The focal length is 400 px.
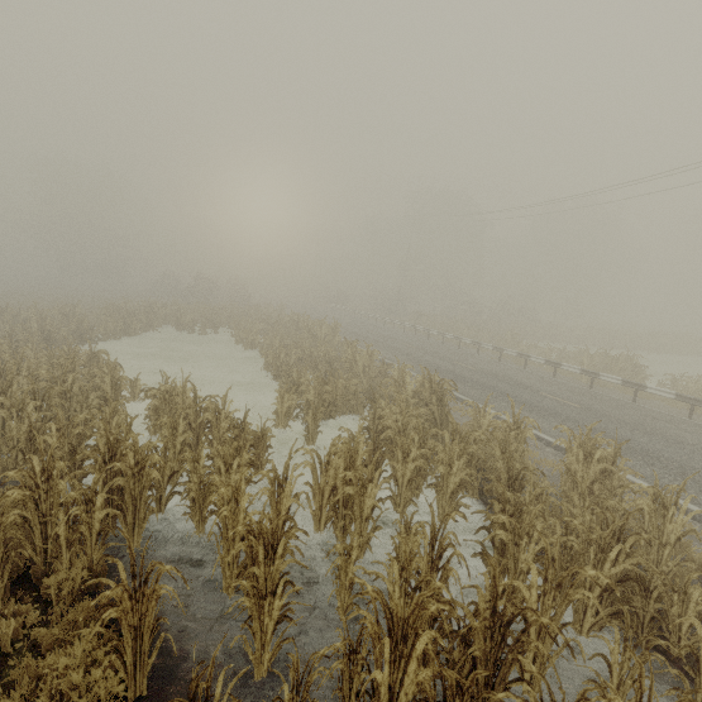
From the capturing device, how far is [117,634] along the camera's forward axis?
4390 millimetres

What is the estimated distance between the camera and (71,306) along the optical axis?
24181 millimetres

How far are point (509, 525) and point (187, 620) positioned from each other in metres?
4.41

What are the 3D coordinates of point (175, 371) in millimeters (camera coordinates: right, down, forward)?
(-8583, 1002, 19249)

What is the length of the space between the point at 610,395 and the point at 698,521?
35.1 ft

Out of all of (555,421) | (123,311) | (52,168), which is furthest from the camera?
(52,168)

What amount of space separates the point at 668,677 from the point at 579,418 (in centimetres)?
958

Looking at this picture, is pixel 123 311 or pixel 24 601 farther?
pixel 123 311

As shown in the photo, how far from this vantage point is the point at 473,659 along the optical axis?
13.1 ft

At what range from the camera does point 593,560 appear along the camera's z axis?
5.39 metres

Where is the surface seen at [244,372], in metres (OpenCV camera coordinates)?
(-5.42, 1.11, 20.22)

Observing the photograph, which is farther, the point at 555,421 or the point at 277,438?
the point at 555,421

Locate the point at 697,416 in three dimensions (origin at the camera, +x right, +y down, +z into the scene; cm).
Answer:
(1335, 256, 1638)

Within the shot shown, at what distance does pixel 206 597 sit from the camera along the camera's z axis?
5483 millimetres

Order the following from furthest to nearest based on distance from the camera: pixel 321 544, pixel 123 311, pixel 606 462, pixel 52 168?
pixel 52 168 → pixel 123 311 → pixel 606 462 → pixel 321 544

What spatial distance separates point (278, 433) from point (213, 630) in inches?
271

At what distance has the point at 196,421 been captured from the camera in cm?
936

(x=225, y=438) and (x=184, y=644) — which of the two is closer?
(x=184, y=644)

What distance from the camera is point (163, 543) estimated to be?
6.48m
